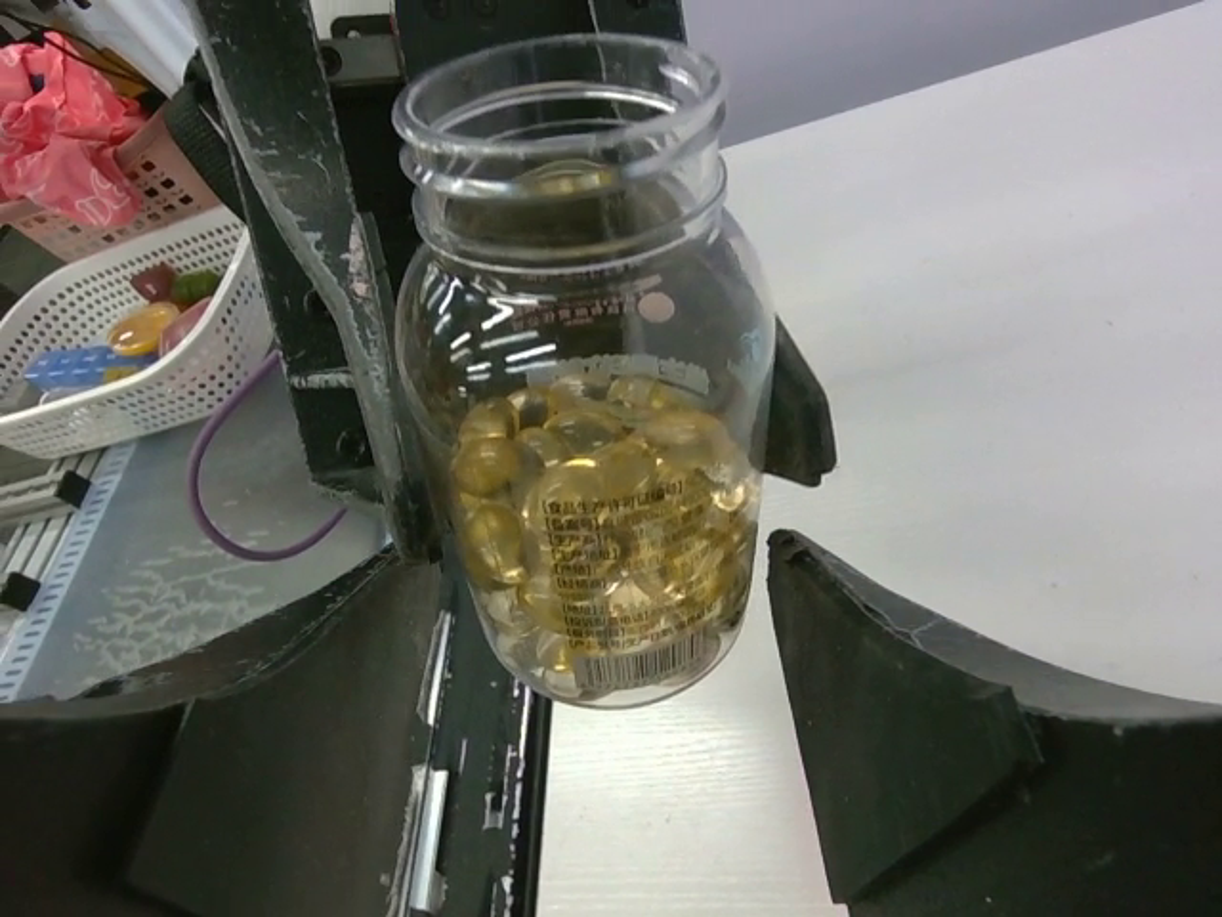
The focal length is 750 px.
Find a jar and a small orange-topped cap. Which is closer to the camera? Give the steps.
Jar: pixel (587, 329), depth: about 8.1 cm
Small orange-topped cap: pixel (138, 335), depth: about 75.9 cm
Depths: 8.1 < 75.9
Closer to the camera: jar
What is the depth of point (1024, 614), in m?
0.36
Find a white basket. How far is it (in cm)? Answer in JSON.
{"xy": [79, 304], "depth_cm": 85.3}
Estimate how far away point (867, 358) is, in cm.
47.5
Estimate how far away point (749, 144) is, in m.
0.64
